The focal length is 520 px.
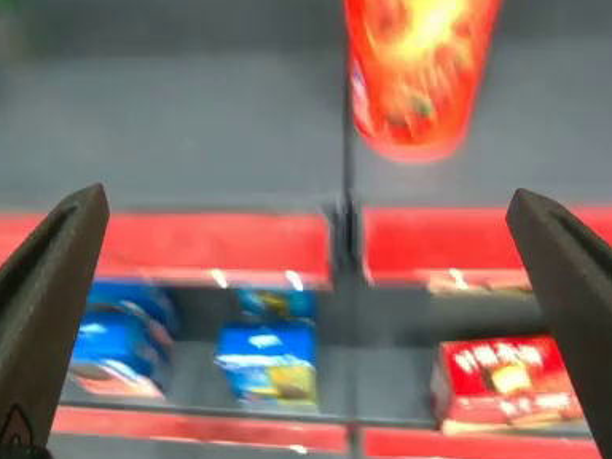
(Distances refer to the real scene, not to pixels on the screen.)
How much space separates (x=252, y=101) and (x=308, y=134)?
5.2 centimetres

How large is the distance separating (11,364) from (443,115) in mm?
268

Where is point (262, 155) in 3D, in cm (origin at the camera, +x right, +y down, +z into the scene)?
(-2.8, -4.7, 32.4)

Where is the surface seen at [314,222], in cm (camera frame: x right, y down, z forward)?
(0.4, -0.4, 30.2)

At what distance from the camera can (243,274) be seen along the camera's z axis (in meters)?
0.321

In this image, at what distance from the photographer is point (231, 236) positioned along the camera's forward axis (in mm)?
308

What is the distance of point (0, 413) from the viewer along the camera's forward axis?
0.071 meters

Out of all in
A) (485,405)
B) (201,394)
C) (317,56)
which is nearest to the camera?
(317,56)

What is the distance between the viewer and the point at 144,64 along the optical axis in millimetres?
386

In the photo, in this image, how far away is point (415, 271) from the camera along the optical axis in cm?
32.2

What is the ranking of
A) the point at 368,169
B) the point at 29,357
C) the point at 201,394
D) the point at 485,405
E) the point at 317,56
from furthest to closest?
the point at 201,394 → the point at 485,405 → the point at 317,56 → the point at 368,169 → the point at 29,357

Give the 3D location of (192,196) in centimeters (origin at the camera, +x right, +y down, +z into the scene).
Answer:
(-6.8, -2.0, 30.6)

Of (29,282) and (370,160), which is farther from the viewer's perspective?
(370,160)

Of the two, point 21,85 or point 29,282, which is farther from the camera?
point 21,85

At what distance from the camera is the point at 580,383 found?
0.102m

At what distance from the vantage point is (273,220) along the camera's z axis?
30.2cm

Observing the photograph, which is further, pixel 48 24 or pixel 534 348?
pixel 534 348

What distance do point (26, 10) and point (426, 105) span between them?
0.372 meters

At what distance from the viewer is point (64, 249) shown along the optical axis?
99mm

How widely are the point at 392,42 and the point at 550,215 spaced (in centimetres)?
16.6

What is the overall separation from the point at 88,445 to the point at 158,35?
2.367 ft

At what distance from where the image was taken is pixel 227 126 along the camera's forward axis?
34.0 centimetres

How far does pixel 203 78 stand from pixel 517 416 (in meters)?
0.488
